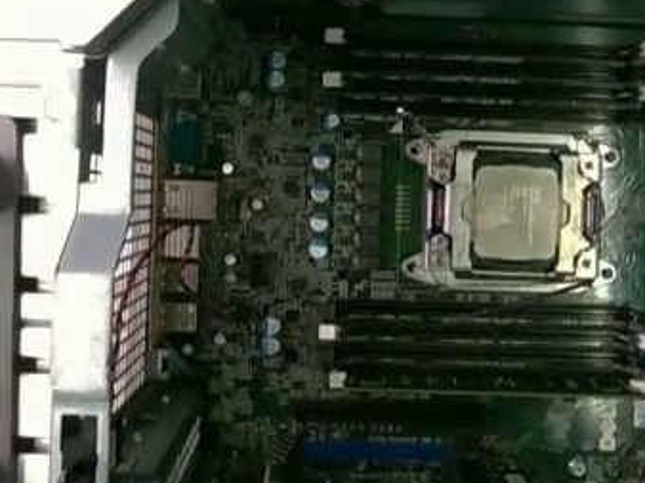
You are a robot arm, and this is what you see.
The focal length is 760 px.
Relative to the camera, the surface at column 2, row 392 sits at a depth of 379 mm.
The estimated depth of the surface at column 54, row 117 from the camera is 223 mm.
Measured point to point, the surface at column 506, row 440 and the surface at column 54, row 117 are 257 mm apart.
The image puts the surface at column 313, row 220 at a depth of 351 mm.
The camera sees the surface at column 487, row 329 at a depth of 362 mm.
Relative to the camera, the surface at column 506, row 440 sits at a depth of 368 mm.
